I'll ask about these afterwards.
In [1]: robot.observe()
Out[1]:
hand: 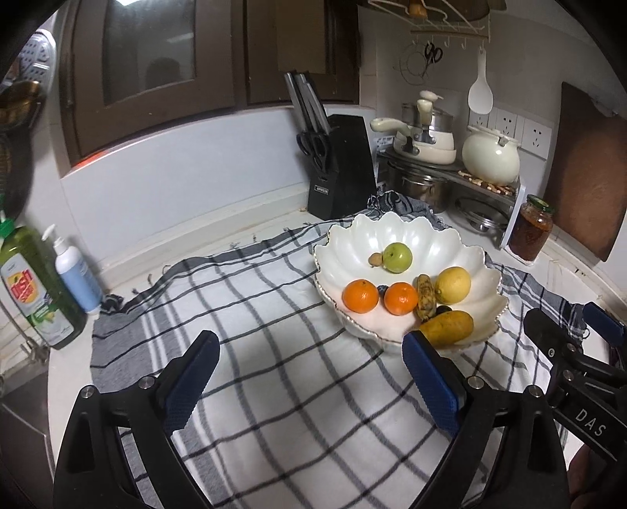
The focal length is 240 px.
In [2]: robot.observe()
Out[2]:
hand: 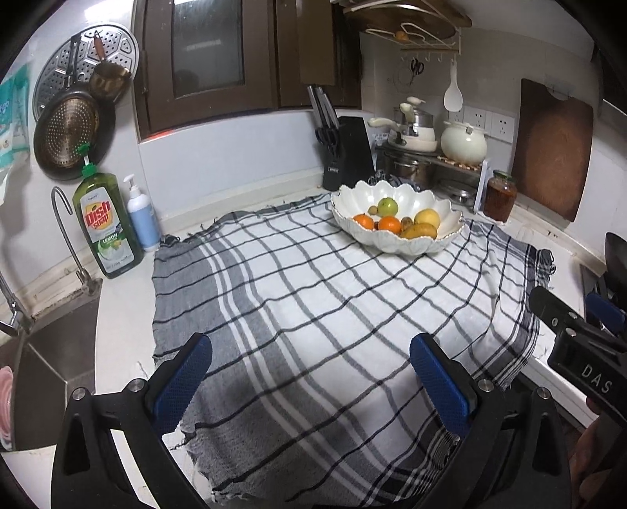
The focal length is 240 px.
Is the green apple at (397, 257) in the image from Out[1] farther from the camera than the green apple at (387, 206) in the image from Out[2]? no
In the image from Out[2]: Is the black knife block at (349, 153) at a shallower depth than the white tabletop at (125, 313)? no
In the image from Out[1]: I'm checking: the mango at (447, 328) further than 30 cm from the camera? no
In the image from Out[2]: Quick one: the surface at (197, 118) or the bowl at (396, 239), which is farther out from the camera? the surface at (197, 118)
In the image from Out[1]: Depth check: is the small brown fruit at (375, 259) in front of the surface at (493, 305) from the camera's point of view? no
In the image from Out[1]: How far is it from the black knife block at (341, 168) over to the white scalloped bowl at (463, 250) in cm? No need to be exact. around 28 cm
